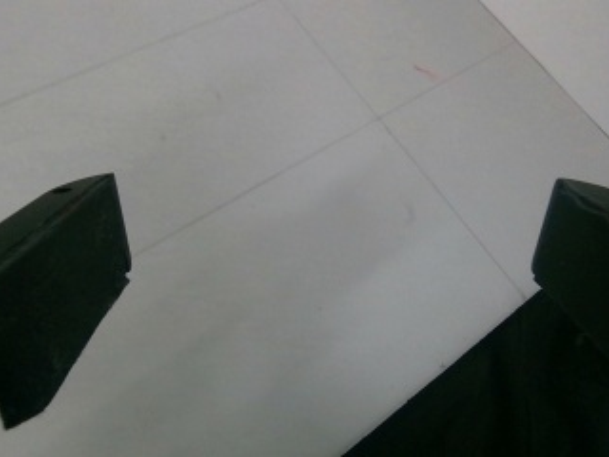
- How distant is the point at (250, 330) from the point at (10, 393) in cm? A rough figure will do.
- around 10 cm
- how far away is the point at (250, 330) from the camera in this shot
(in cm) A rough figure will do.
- around 16 cm
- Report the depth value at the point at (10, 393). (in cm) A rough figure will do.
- around 6 cm
